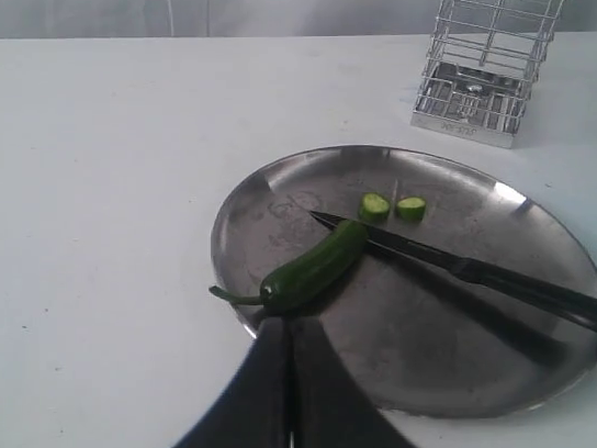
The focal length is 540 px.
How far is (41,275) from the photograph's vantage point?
1.097 ft

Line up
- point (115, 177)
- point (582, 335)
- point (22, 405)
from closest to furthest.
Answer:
point (22, 405), point (582, 335), point (115, 177)

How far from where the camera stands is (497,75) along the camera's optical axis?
0.639 meters

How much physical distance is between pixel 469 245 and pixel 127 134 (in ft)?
0.998

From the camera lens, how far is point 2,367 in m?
0.282

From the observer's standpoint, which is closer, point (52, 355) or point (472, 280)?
point (52, 355)

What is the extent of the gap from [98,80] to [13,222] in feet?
0.824

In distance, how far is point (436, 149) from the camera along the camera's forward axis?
512mm

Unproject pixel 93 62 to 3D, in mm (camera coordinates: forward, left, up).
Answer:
(613, 234, 185)

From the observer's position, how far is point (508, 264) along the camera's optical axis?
38.2cm

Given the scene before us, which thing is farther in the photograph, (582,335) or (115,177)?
(115,177)

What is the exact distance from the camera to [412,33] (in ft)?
2.575

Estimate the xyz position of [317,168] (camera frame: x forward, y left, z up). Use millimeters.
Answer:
(446, -16, 46)

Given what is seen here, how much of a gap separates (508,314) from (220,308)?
0.180 metres

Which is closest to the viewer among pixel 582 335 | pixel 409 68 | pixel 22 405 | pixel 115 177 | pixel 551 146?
pixel 22 405

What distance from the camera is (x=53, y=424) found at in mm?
260

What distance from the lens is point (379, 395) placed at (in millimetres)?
286

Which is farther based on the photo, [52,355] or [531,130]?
[531,130]

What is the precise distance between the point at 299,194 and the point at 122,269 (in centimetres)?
14.8

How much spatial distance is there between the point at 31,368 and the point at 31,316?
0.121ft

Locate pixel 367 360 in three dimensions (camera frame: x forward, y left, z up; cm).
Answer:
(30.8, -3.8, -7.7)

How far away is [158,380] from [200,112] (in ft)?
1.023

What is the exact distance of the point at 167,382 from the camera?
0.283 meters
